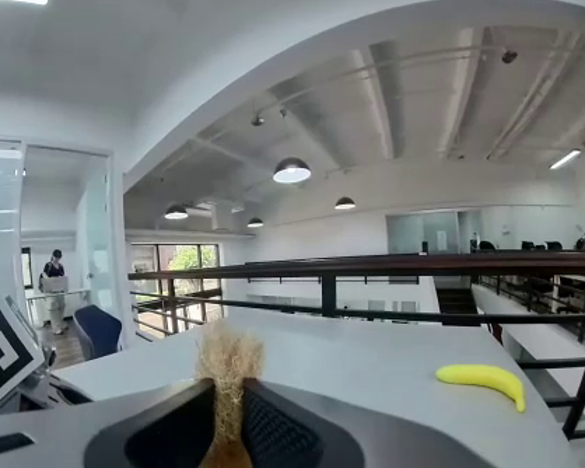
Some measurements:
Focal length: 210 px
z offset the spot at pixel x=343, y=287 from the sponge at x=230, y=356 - 6.46 meters
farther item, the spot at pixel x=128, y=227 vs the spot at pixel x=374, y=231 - the spot at pixel x=374, y=231
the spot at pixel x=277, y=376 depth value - 0.41 meters
